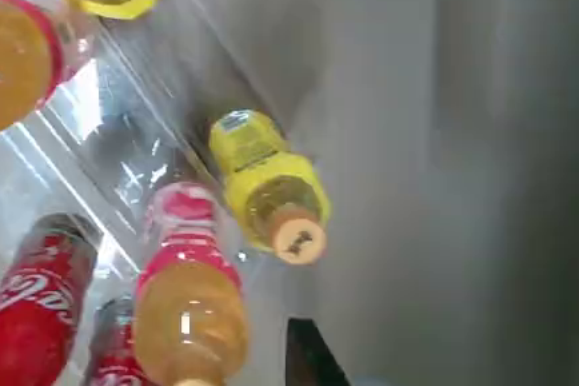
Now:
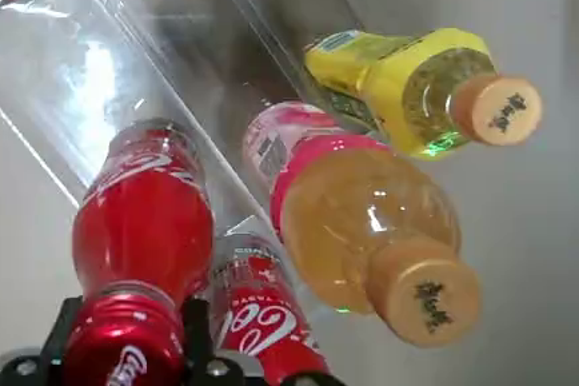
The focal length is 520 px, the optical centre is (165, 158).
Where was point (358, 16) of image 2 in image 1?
[255, 90]
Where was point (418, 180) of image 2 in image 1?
[227, 294]
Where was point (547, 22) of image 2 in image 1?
[417, 103]
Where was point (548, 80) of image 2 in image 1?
[418, 150]
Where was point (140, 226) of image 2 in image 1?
[4, 347]
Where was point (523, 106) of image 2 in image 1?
[310, 239]
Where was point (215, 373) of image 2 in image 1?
on the gripper
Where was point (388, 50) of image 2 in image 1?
[246, 161]
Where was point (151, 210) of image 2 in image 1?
[14, 332]
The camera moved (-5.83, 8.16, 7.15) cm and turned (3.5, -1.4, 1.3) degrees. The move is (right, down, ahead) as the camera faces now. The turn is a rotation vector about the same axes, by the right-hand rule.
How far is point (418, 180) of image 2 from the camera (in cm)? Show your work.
In image 1: (227, 294)
Lens distortion: small
With the camera's turn undone = (227, 294) rotated by (-3.5, 1.4, -1.3) degrees = (245, 327)
Disparity in x = 245 - 418 = -173 px
Pixels from centre = 245 - 165 = 80 px
Depth = (focal length × move right - pixels from centre × move ahead) / disparity = (520 × (-5.83) - 80 × 7.15) / (-173) = (-3031.6 - 572) / (-173) = -3603.6 / (-173) = 20.8 cm
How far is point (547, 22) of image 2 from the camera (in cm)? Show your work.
In image 1: (417, 103)
Lens distortion: too large to triangulate
Estimated depth ≈ 41.3 cm
